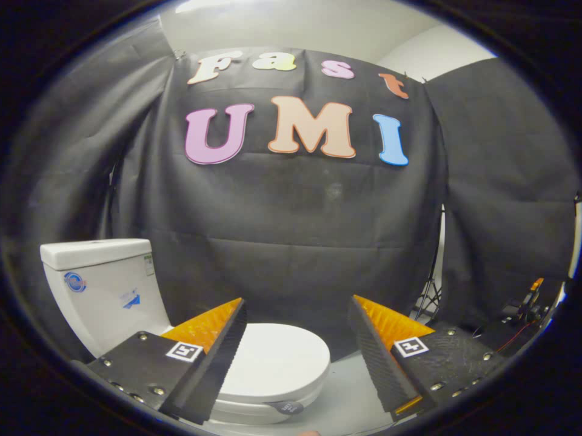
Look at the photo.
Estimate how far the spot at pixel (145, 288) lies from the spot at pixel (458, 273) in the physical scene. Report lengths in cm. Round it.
140 cm
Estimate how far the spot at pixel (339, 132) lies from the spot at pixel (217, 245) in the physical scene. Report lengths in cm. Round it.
76 cm
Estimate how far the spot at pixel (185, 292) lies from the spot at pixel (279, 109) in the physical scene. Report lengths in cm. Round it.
100 cm
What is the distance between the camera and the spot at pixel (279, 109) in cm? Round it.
79 cm
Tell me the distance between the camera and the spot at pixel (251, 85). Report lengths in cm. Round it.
78 cm
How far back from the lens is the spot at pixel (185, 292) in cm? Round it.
69 cm
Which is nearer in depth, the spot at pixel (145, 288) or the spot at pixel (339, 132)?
the spot at pixel (145, 288)
